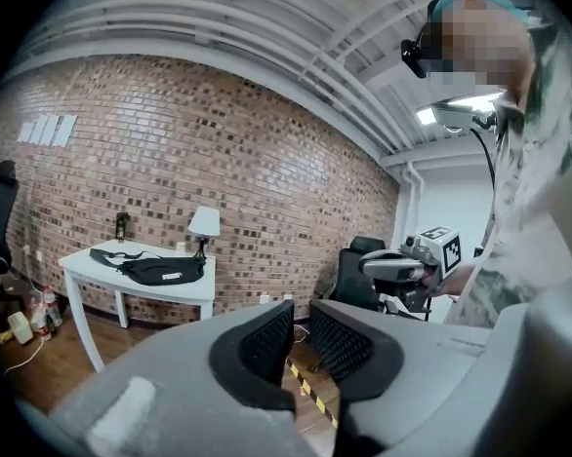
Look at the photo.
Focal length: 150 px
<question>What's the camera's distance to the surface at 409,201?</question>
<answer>6.5 feet</answer>
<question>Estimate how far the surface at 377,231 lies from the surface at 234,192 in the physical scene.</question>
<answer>6.9 feet</answer>
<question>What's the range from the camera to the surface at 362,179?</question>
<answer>5.8 feet</answer>
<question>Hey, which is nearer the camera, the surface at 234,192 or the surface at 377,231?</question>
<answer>the surface at 234,192</answer>
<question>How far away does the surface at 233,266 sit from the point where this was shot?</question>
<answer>3.9 feet</answer>
